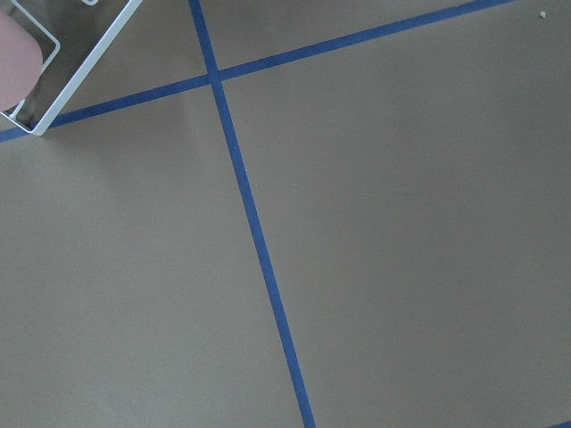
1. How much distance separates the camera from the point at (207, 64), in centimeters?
around 38.2 centimeters
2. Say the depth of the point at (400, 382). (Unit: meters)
around 0.386 meters
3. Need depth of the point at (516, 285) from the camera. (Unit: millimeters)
around 385 millimeters
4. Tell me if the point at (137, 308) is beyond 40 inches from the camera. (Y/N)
N
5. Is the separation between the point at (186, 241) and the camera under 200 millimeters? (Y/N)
N
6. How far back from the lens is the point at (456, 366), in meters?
around 0.386 meters
